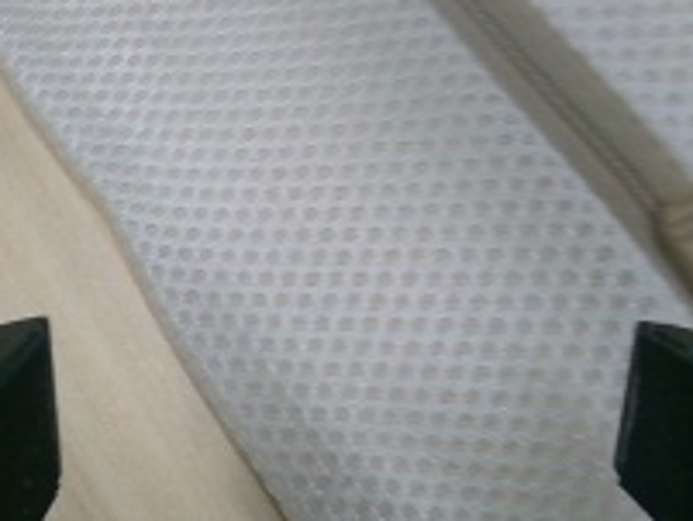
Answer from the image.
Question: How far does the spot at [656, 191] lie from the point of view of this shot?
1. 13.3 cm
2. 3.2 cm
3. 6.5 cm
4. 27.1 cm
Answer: 1. 13.3 cm

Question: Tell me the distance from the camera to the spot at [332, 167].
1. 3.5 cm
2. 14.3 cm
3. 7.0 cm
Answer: 2. 14.3 cm

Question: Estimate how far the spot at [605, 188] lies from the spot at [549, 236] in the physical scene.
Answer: 1.2 cm

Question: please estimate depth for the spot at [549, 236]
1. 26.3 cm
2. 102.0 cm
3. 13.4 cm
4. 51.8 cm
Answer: 3. 13.4 cm

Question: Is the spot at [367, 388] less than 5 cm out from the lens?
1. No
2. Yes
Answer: 1. No

